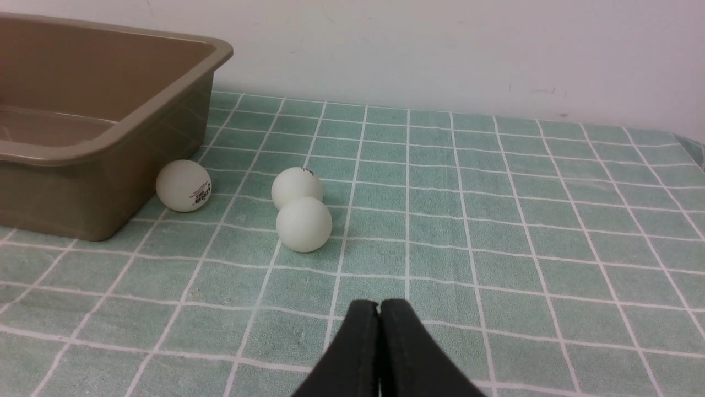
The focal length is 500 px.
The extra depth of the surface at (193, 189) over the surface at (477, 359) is 8.9cm.
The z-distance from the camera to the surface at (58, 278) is 33.4cm.
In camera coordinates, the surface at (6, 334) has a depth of 29.4cm.
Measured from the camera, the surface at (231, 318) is 31.2cm away.
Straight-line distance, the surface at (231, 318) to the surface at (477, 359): 15.1cm.
